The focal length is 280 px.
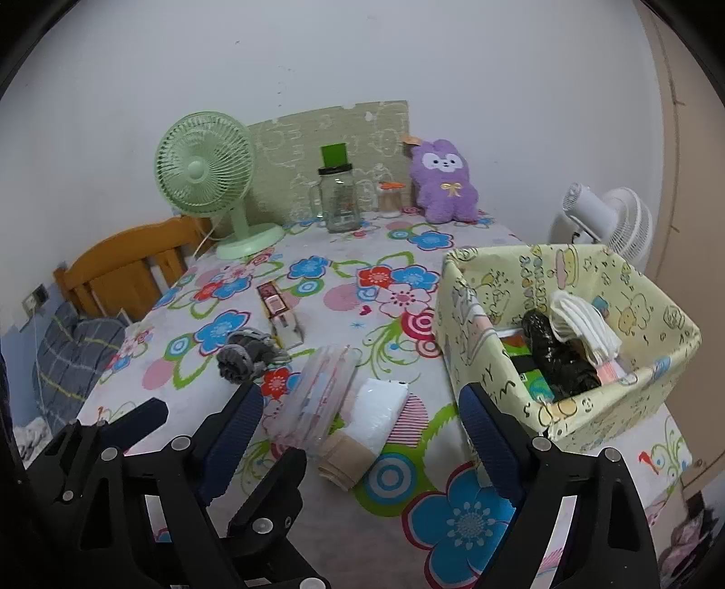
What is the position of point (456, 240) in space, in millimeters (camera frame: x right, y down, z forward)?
(171, -125, 464)

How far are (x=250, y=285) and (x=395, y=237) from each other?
272 mm

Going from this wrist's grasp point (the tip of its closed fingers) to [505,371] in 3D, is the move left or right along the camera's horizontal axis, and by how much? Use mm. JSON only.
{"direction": "right", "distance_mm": 64}

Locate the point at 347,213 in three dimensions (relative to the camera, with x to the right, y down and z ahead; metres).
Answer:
(-0.026, -0.196, 0.537)

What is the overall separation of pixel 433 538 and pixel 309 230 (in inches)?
23.67

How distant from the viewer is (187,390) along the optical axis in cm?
25.2

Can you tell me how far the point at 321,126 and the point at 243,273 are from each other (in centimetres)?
39.5

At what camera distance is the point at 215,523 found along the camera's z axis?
5.41 inches

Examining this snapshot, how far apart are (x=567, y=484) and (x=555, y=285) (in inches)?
8.85

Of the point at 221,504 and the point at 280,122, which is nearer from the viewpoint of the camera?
the point at 221,504

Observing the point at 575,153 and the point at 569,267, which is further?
the point at 575,153

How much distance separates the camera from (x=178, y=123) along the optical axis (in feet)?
1.113

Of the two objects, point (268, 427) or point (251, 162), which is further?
point (251, 162)

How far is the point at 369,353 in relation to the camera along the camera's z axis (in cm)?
26.9

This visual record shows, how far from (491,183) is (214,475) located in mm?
784

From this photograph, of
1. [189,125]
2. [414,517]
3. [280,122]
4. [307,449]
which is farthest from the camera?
[280,122]

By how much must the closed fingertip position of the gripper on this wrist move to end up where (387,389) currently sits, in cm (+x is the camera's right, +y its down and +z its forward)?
(1.9, 2.3, 7.6)

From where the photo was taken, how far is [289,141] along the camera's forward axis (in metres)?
0.567

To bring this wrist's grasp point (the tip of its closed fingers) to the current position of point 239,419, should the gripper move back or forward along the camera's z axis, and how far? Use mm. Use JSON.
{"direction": "back", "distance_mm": 42}

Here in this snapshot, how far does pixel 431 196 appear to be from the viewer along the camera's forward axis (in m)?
0.528

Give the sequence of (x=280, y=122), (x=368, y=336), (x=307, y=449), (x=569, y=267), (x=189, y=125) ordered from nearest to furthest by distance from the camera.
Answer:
(x=307, y=449) < (x=569, y=267) < (x=368, y=336) < (x=189, y=125) < (x=280, y=122)

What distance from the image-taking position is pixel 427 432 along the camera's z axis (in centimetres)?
19.2

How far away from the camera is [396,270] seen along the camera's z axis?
1.311 feet

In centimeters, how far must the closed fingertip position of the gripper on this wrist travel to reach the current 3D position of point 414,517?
10.1

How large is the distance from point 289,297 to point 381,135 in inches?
18.22

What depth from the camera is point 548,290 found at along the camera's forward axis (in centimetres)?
22.0

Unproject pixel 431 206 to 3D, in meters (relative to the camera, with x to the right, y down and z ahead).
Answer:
(0.145, -0.214, 0.534)
